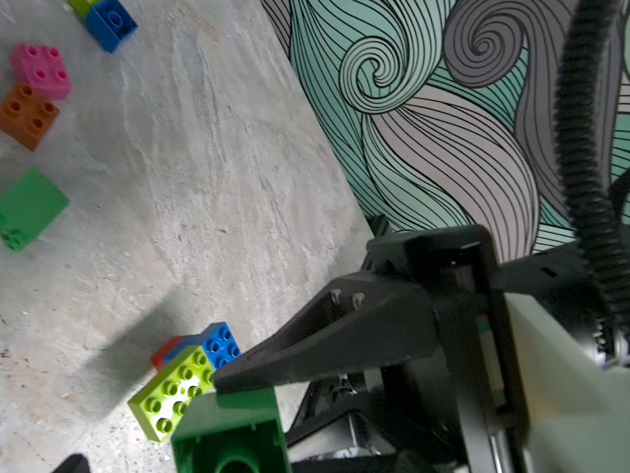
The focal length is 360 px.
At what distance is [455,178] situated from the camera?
2.215 feet

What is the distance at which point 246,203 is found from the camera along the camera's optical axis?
435 mm

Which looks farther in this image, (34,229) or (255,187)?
(255,187)

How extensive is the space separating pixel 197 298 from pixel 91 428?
0.141 m

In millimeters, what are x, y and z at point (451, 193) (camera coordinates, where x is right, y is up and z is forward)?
(225, 66, 690)

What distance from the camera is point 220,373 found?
0.136 metres

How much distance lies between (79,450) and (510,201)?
67.7 cm

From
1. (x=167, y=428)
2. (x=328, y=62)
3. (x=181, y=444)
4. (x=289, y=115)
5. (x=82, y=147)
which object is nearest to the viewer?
(x=181, y=444)

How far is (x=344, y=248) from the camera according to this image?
601mm

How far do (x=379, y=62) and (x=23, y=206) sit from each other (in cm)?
54.8

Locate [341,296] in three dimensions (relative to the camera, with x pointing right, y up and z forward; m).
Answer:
(0.010, -0.027, 0.172)

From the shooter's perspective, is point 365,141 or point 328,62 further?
point 365,141

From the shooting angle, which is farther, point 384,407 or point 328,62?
point 328,62

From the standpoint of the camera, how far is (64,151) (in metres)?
0.270

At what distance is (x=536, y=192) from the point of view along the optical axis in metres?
0.649

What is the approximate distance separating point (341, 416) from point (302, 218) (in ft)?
1.195

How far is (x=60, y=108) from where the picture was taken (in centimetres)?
27.5

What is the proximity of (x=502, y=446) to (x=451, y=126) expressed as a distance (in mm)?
564

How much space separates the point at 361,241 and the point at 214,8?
0.399m

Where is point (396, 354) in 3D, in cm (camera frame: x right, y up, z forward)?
(2.7, -3.8, 13.0)

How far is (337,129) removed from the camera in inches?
27.06

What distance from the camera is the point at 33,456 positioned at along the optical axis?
0.671 ft

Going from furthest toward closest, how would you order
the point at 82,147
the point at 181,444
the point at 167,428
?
1. the point at 82,147
2. the point at 167,428
3. the point at 181,444
